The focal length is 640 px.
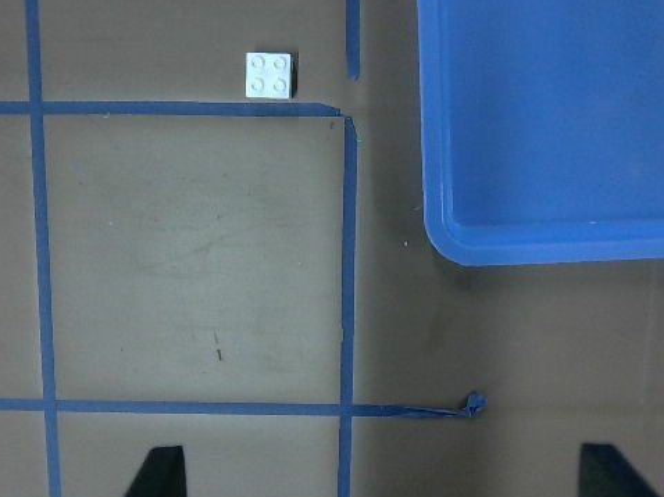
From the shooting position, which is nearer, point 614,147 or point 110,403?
point 614,147

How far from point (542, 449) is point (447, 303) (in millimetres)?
144

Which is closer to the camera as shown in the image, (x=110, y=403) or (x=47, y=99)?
(x=47, y=99)

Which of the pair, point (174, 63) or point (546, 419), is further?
point (546, 419)

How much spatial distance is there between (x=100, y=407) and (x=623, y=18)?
0.51 metres

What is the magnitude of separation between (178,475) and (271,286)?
0.37 meters

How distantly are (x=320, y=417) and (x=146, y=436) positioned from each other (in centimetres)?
14.3

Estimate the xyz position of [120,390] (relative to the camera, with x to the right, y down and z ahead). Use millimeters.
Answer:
(-171, 115, 527)

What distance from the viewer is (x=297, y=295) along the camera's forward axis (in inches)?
20.07

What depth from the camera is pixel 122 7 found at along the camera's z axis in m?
0.47

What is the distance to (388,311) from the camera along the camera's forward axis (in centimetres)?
51.1

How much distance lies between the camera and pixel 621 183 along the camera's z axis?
488mm

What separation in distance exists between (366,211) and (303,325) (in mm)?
103

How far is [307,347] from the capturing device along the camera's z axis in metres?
0.52

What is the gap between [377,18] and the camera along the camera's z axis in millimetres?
472

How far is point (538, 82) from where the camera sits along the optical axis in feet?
1.56

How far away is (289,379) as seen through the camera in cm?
52.2

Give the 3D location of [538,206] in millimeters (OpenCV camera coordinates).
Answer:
(158, -33, 492)

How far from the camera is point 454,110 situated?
1.578 feet

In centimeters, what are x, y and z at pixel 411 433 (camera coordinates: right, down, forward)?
(6.5, 15.0, 52.8)

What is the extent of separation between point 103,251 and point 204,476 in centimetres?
20.2
